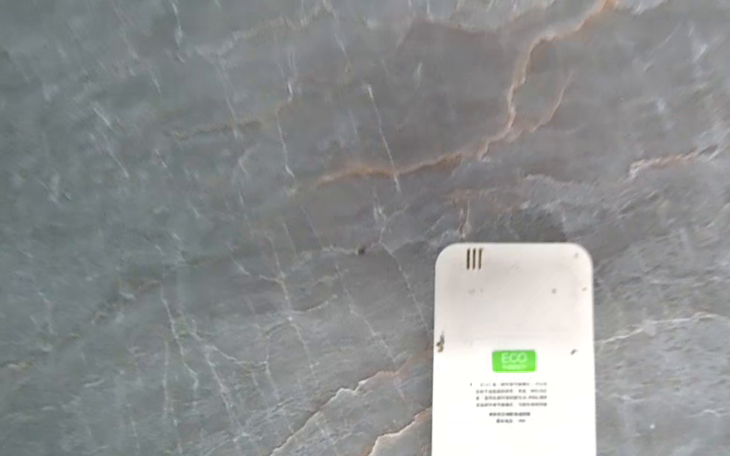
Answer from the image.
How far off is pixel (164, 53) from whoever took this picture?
0.244 meters
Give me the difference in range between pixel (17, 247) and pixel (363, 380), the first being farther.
0.056 meters
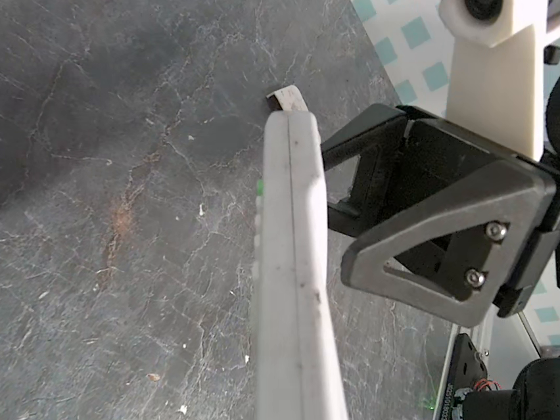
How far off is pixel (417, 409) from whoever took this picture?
0.413 meters
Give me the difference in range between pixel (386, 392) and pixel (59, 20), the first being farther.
0.124 meters
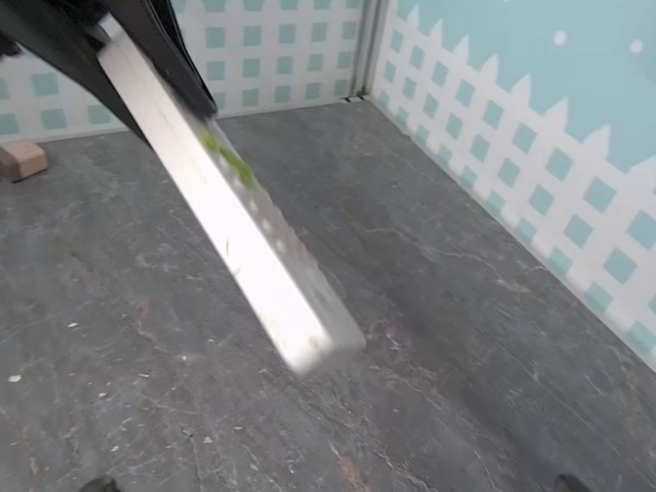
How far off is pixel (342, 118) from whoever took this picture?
0.783 meters
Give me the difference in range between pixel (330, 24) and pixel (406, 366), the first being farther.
0.361 meters
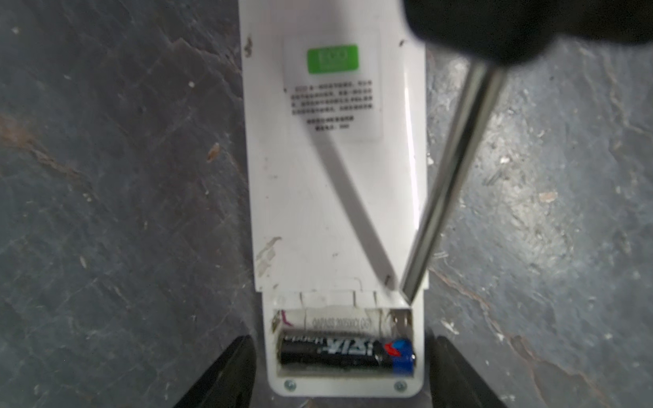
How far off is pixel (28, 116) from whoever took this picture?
0.109 meters
